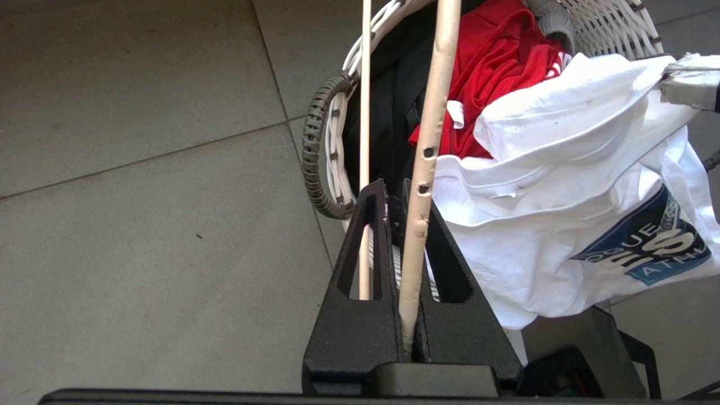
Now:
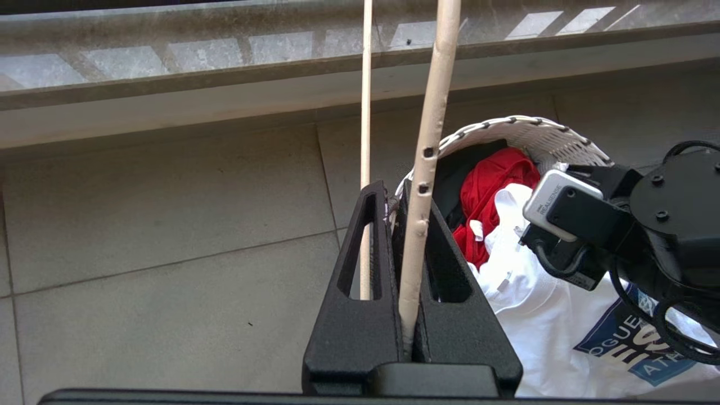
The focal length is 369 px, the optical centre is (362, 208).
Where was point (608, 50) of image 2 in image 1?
out of view
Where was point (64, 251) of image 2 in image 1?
out of view
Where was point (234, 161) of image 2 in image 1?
[142, 36]
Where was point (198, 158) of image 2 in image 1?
[90, 34]
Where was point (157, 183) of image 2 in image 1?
[40, 71]
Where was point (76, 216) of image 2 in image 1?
out of view
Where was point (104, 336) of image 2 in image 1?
[26, 264]
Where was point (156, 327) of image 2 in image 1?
[88, 249]
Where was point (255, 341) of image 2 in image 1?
[208, 254]
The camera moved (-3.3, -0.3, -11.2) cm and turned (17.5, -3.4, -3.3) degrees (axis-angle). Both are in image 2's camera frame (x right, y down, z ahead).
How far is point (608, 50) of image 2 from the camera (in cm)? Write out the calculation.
Match in image 1: out of view, so can't triangulate
Estimated depth ≈ 68.6 cm
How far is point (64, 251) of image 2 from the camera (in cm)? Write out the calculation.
Match in image 1: out of view, so can't triangulate
Estimated depth ≈ 67.7 cm
